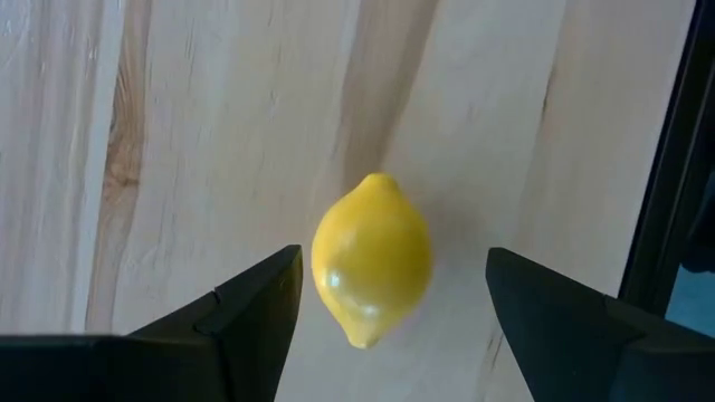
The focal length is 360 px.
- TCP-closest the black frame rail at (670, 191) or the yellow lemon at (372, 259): The yellow lemon
